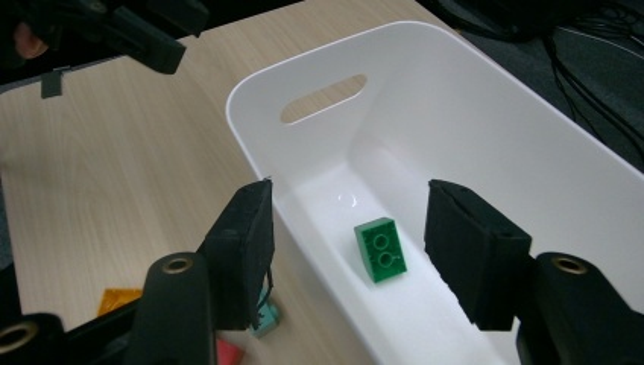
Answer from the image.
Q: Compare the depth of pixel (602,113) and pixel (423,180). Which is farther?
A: pixel (602,113)
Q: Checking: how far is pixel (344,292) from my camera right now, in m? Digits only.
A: 0.284
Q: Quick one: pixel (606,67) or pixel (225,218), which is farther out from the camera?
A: pixel (606,67)
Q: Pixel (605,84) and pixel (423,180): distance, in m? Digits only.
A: 1.584
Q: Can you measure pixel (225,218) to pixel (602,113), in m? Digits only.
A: 1.696
